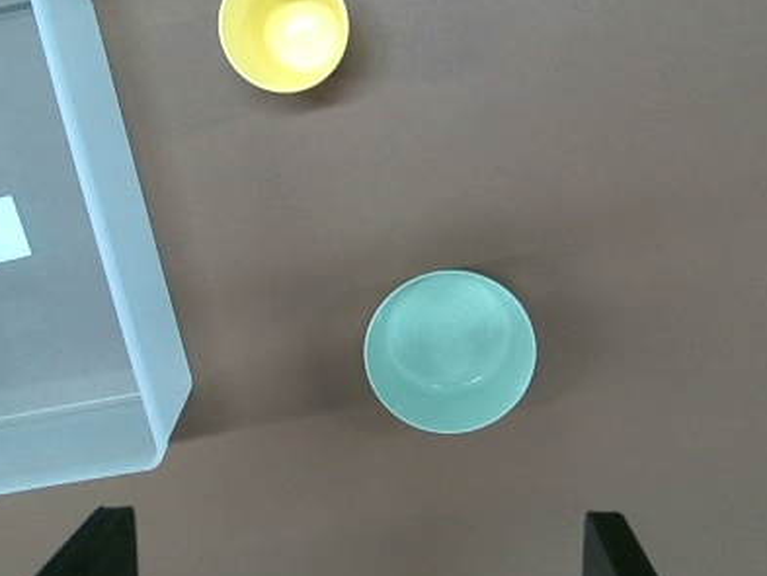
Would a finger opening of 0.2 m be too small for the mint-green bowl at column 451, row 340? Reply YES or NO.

NO

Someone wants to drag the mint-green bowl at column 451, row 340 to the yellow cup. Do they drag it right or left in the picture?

left

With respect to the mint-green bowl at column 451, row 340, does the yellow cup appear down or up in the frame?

up

